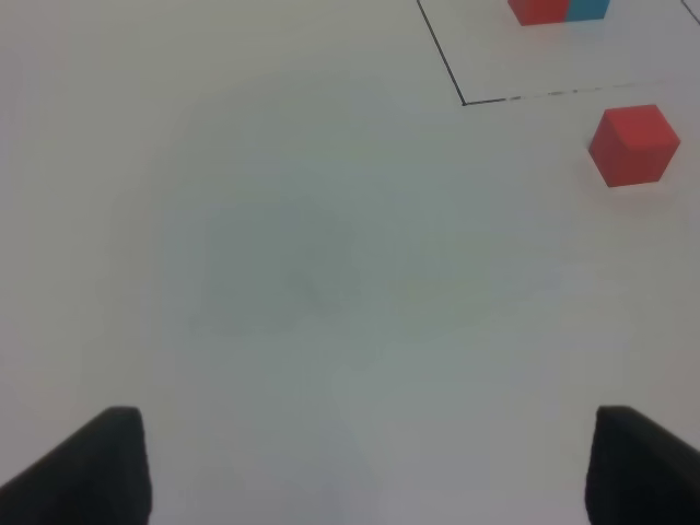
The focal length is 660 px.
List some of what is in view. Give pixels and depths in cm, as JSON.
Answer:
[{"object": "red cube", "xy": [633, 143], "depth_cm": 46.2}]

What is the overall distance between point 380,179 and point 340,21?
0.205 metres

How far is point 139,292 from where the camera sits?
0.426m

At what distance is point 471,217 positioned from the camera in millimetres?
465

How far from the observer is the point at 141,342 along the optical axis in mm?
403

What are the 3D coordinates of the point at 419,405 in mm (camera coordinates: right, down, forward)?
(40, 83, 380)

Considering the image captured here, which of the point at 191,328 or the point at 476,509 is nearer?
the point at 476,509

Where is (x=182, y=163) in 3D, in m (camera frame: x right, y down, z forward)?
(-0.124, -0.071, 0.496)

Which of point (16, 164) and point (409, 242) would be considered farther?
point (16, 164)

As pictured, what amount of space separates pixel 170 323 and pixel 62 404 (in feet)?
0.243

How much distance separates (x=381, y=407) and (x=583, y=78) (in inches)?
13.82

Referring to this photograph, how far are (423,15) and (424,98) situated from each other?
0.127 metres

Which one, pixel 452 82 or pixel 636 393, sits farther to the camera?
pixel 452 82

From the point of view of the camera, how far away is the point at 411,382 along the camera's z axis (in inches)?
15.27

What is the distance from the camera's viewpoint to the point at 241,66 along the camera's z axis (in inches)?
22.34

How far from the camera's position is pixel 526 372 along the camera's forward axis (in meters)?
0.392

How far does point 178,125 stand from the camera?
522mm

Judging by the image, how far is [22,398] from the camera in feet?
1.249
